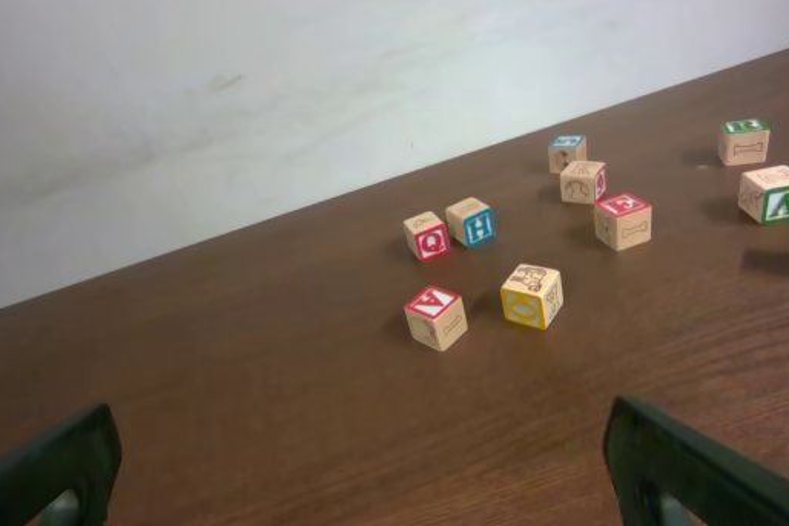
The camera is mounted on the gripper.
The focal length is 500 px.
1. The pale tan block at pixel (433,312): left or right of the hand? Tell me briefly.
Should be right.
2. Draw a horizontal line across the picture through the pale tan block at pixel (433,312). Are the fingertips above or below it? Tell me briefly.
The fingertips appear below the pale tan block at pixel (433,312) in the picture.
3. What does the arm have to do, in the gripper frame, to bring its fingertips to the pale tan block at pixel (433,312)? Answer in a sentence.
Shift 4.7 centimetres right, 11.5 centimetres down and 21.7 centimetres forward.
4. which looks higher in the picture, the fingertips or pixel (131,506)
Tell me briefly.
The fingertips are higher in the picture.
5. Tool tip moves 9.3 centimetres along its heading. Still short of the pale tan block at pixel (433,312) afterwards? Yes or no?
yes
